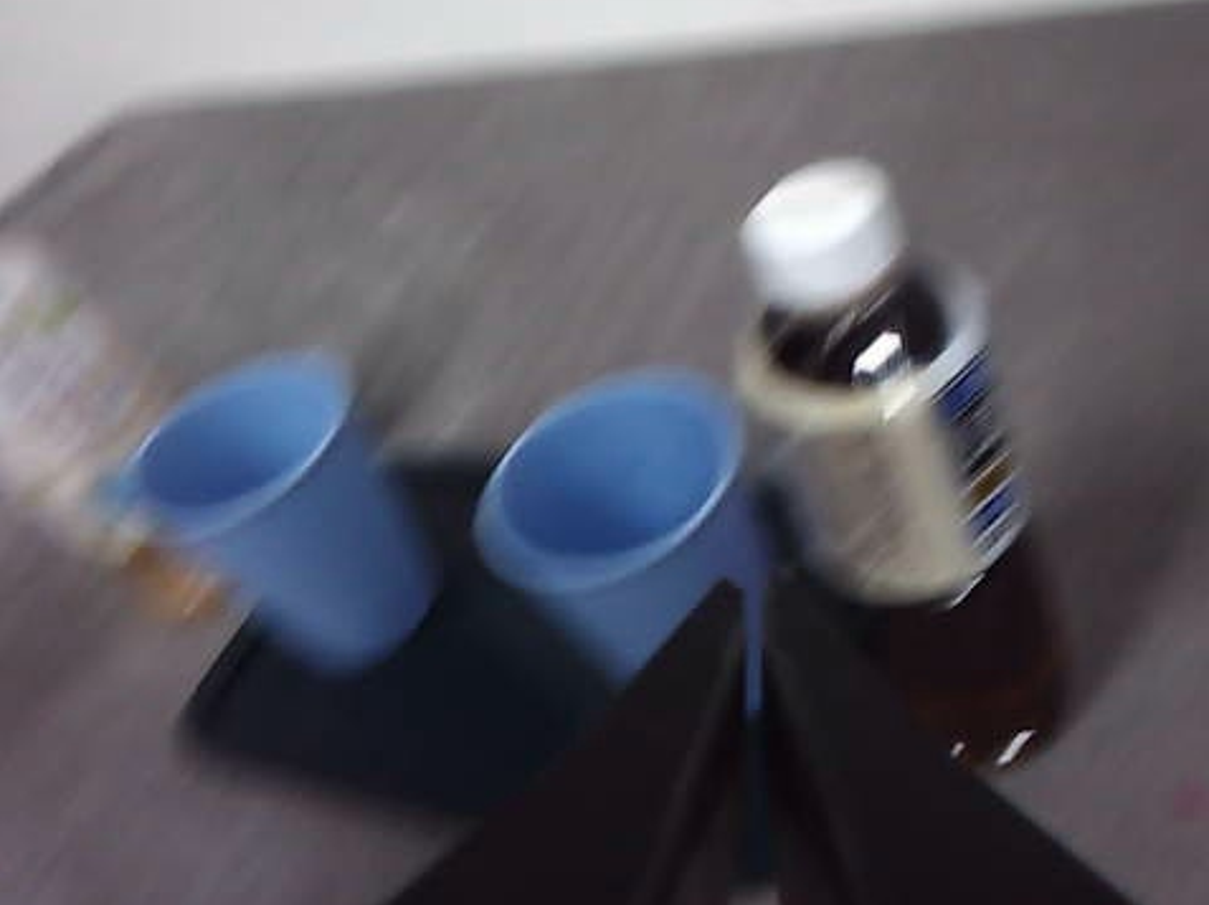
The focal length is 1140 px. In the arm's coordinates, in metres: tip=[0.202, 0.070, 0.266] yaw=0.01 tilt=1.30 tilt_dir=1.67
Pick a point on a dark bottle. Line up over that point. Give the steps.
Dark bottle: at (898, 449)
Spot straight below the gripper: below the image
Error right in the image ~ 0.008 m
Error up in the image ~ 0.112 m
Image right, in the arm's axes = (cos(yaw), sin(yaw)) = (cos(0.01), sin(0.01)) = (1.000, 0.010)
Image up, in the arm's axes = (-sin(yaw), cos(yaw)) = (-0.010, 1.000)
Move = error right * image right + error up * image up = 0.008 * (1.000, 0.010) + 0.112 * (-0.010, 1.000) = (0.007, 0.112) m
Goal = tip + move = (0.202, 0.070) + (0.007, 0.112) = (0.209, 0.182) m
Distance to move = sqrt(0.007**2 + 0.112**2) = 0.112 m
Lined up before moving (within 0.02 m)? 0.112 >= 0.02, so no
